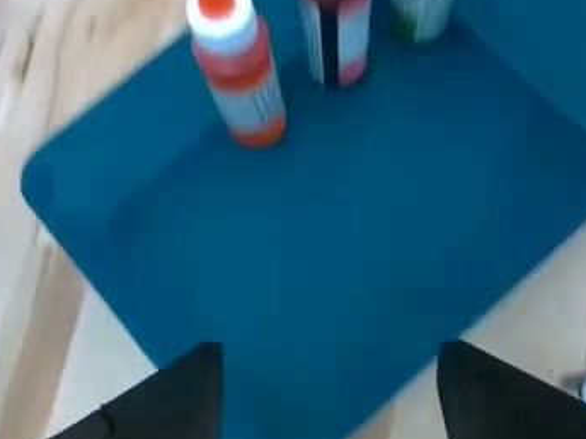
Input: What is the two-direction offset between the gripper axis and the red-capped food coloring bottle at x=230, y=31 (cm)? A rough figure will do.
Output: left 3 cm; up 7 cm
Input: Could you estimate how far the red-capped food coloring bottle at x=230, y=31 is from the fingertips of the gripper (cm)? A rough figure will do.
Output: approx 16 cm
